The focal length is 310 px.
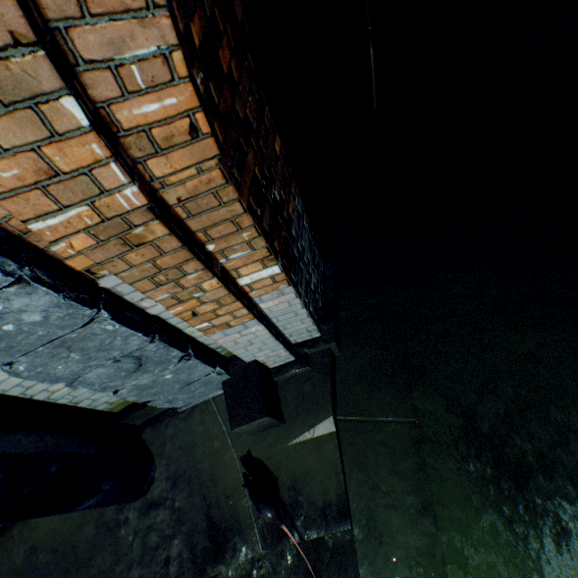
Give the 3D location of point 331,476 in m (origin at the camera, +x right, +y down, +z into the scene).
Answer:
(0.36, 1.60, 2.63)

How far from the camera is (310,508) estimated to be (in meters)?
2.58

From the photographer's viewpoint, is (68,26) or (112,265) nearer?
(68,26)

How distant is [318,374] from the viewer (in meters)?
2.90

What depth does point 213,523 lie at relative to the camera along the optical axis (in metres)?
2.72

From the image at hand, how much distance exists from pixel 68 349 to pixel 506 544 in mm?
3373

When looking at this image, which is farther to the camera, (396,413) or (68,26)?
(396,413)

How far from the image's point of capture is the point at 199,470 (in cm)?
289

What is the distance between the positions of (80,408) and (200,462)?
1.14 meters

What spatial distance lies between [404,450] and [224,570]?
6.14 ft

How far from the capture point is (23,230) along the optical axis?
49.4 inches

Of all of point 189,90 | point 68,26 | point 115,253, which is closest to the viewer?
point 68,26

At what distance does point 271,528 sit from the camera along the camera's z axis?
8.51ft

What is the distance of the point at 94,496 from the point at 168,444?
68 centimetres

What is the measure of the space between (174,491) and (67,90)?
126 inches

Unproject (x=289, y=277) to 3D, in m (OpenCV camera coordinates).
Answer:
(0.01, -0.08, 2.15)

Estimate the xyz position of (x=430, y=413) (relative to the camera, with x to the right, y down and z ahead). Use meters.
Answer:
(1.34, 1.18, 2.93)

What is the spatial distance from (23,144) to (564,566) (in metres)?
3.91

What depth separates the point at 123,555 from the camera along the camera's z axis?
279 centimetres

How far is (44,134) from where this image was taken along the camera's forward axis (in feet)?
2.90

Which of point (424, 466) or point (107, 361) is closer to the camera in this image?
point (107, 361)

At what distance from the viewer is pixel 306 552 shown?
254 centimetres

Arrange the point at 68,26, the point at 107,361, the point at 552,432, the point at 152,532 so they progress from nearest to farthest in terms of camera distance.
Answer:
the point at 68,26, the point at 107,361, the point at 552,432, the point at 152,532
